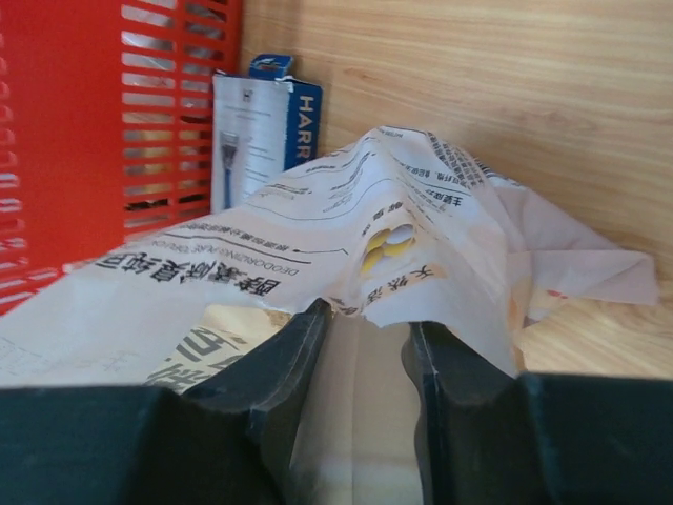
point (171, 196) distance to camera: 43.3 cm
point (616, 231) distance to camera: 21.9 cm
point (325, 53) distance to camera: 35.2 cm
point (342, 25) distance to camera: 33.5 cm
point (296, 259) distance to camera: 15.4 cm
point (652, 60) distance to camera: 19.7 cm
